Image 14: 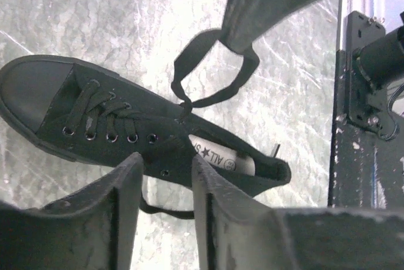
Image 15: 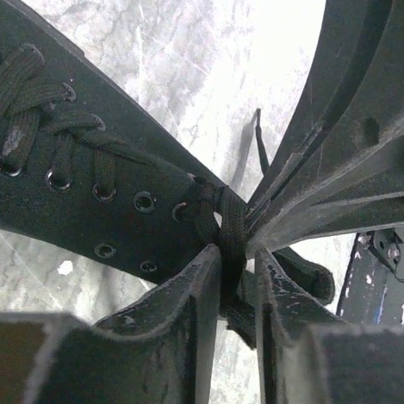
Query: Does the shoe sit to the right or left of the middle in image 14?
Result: Left.
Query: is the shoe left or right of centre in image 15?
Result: Left.
